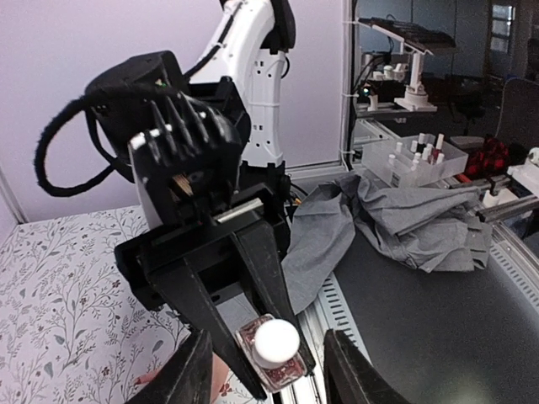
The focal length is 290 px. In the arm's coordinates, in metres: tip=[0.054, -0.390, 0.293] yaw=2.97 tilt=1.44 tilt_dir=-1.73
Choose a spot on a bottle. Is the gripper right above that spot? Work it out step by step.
Bottle: at (274, 366)
Where the gripper would land: (268, 347)
Gap right in the picture ≈ 0.001 m
Gap up in the picture ≈ -0.001 m
Picture right, in the arm's axes = (cos(yaw), sin(yaw)) = (cos(2.97), sin(2.97)) = (-0.985, 0.171)
Picture up, in the arm's axes = (-sin(yaw), cos(yaw)) = (-0.171, -0.985)
Move = gap right · picture right + gap up · picture up = 0.001 · (-0.985, 0.171) + (-0.001) · (-0.171, -0.985) = (-0.001, 0.001) m
Goal = tip + move = (0.054, -0.390) + (-0.001, 0.001) = (0.053, -0.389) m
Length of the move = √((-0.001)² + 0.001²) = 0.001 m
Lined up (within 0.02 m)? 0.001 < 0.02, so yes
